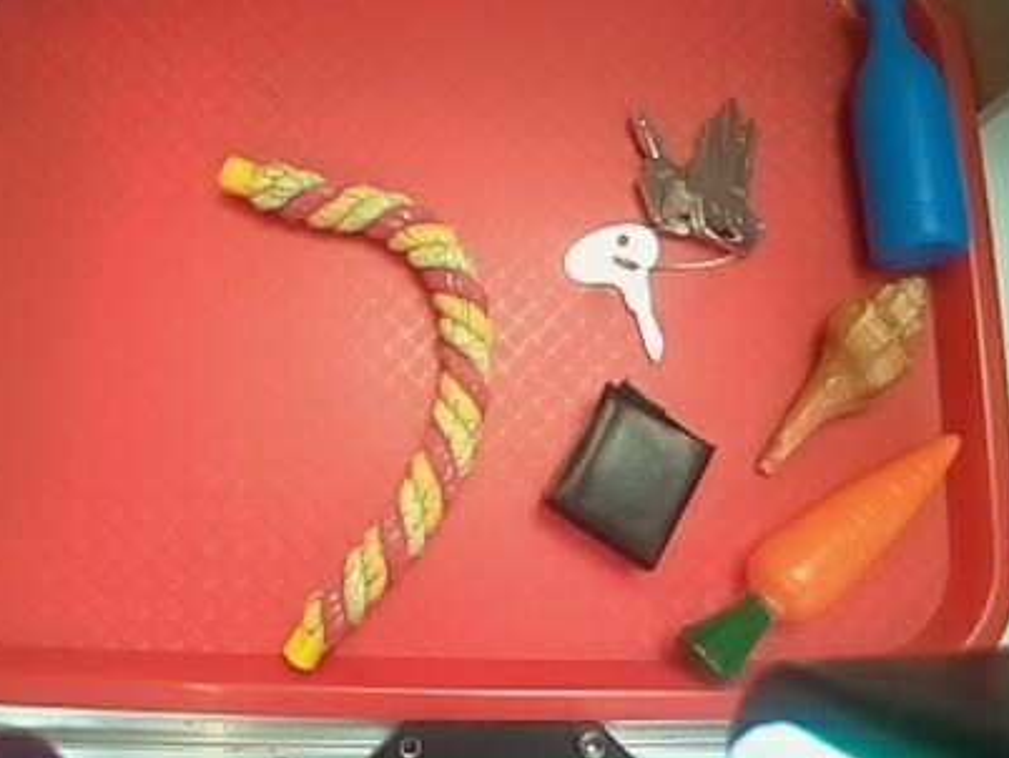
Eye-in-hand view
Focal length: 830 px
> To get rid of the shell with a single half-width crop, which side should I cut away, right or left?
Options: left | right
right
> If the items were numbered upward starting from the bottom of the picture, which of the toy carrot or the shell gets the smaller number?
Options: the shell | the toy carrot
the toy carrot
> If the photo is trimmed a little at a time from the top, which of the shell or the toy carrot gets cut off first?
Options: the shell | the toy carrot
the shell
